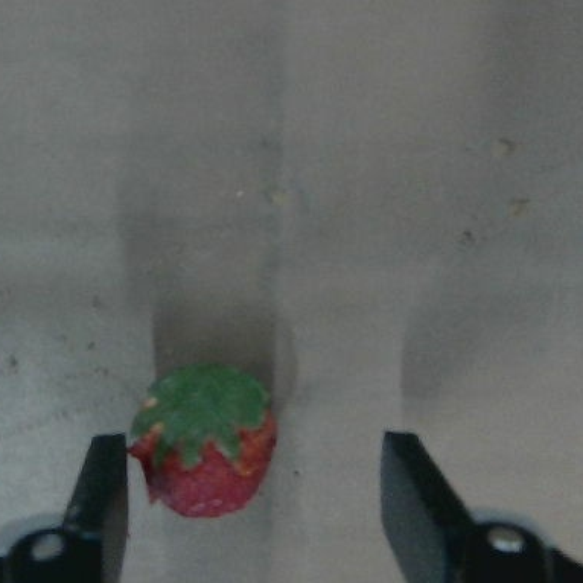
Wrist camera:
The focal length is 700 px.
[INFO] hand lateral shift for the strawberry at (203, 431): Left by 1.2cm
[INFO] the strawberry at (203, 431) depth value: 14.4cm
